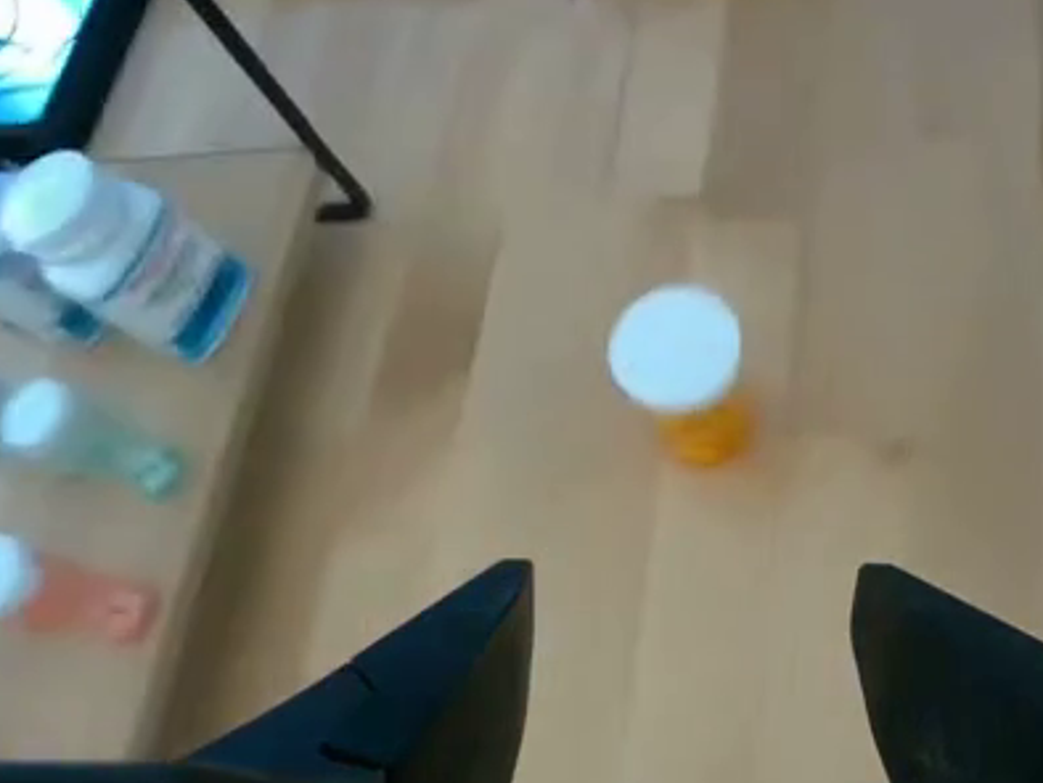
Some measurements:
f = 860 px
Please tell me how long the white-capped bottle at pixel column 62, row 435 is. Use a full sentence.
Along its longest axis, the white-capped bottle at pixel column 62, row 435 measures 6.6 cm.
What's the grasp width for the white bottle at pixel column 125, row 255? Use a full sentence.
The width across the white bottle at pixel column 125, row 255 works out to 5.0 cm.
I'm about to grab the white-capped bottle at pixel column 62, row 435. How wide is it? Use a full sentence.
The real width of the white-capped bottle at pixel column 62, row 435 is roughly 2.7 cm.
